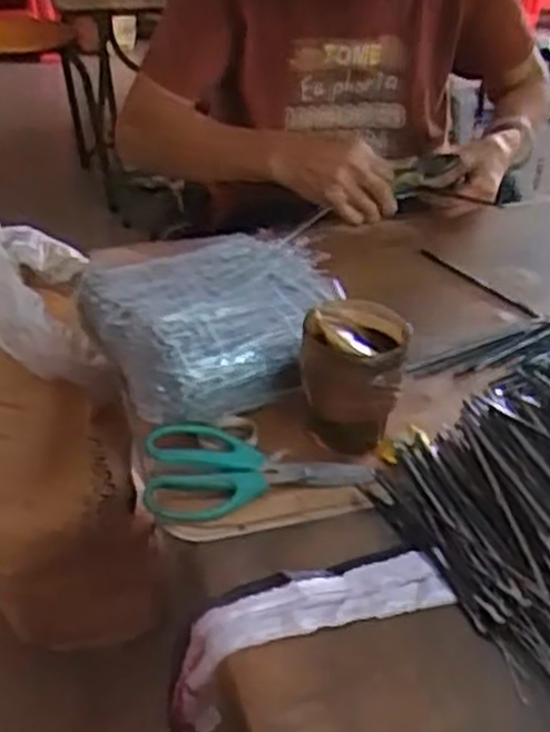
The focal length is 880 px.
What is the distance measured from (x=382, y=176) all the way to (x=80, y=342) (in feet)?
1.323

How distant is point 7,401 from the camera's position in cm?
114.3

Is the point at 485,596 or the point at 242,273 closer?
the point at 485,596

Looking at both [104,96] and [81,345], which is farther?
[104,96]

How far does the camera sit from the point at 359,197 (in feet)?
3.273

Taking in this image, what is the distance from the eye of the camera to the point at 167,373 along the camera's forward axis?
73.1cm

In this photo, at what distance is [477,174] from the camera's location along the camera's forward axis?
3.553 feet

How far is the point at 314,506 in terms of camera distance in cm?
69.4

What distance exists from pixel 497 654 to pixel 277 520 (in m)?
0.204

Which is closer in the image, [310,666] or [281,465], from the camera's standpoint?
[310,666]

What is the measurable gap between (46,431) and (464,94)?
1923 mm

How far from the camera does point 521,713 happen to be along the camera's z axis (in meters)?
0.525

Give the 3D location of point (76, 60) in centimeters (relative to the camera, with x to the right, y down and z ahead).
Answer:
(-55.9, -85.7, 264.3)

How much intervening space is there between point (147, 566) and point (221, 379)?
627 mm

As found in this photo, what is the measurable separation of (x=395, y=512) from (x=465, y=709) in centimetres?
17.5

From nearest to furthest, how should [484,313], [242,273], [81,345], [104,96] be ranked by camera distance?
[242,273] → [484,313] → [81,345] → [104,96]

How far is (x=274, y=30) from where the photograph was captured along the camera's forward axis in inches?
44.55

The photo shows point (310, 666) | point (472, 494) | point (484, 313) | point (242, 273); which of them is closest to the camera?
point (310, 666)

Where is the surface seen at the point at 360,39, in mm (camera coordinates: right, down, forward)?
(106, -395, 1119)

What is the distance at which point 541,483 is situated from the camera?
0.628 metres

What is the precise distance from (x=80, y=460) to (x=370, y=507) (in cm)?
56.1

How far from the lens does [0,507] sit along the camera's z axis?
1.199 meters

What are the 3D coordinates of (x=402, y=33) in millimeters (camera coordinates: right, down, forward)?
(155, -396, 1102)
